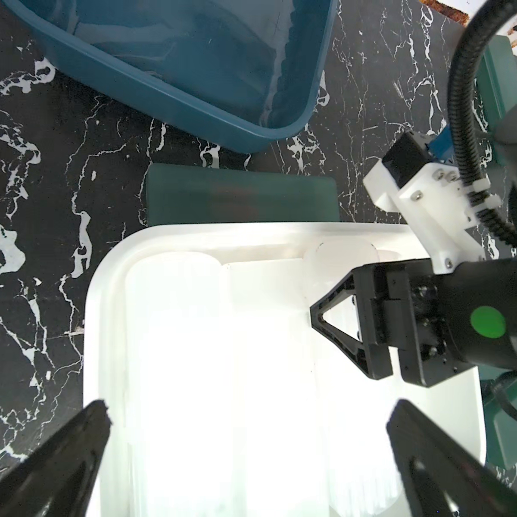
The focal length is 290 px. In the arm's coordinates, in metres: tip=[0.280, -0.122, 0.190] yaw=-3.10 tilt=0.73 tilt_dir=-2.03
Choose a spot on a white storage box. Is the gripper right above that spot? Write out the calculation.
White storage box: at (247, 415)
Spot straight below the gripper: (184, 352)
Gap right in the picture ≈ 0.064 m
Gap up in the picture ≈ -0.061 m
Picture right, in the arm's axes = (cos(yaw), sin(yaw)) = (cos(-3.10), sin(-3.10)) = (-0.999, -0.042)
Picture up, in the arm's axes = (-sin(yaw), cos(yaw)) = (0.042, -0.999)
Move = gap right × picture right + gap up × picture up = 0.064 × (-0.999, -0.042) + (-0.061) × (0.042, -0.999) = (-0.066, 0.058) m
Goal = tip + move = (0.280, -0.122) + (-0.066, 0.058) = (0.214, -0.064) m
Length of the move = √((-0.066)² + 0.058²) = 0.088 m
Lined up (within 0.02 m)? 0.088 ≥ 0.02, so no
